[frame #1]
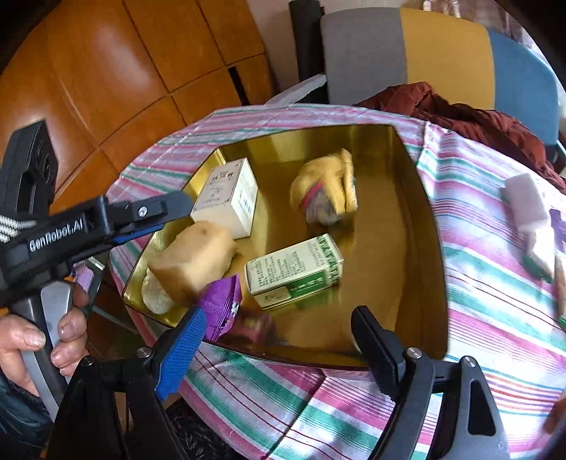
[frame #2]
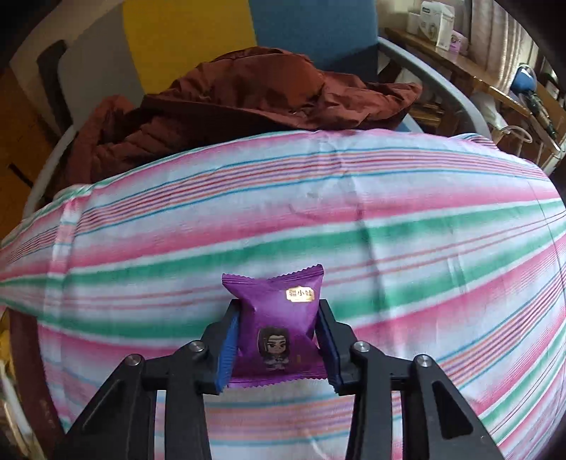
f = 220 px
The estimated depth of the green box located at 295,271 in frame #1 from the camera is 156 millimeters.
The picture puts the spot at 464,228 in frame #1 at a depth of 167 millimeters.
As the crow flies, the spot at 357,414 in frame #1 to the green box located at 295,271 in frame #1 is 121 millimeters.
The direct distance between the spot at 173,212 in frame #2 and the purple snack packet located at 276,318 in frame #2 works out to 125 millimeters.
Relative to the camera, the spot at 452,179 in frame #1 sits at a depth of 210 millimeters.
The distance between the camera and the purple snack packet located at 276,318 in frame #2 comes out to 96 millimeters.
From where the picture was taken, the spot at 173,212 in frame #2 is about 163 millimeters away.
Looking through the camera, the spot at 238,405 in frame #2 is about 107 millimeters away.
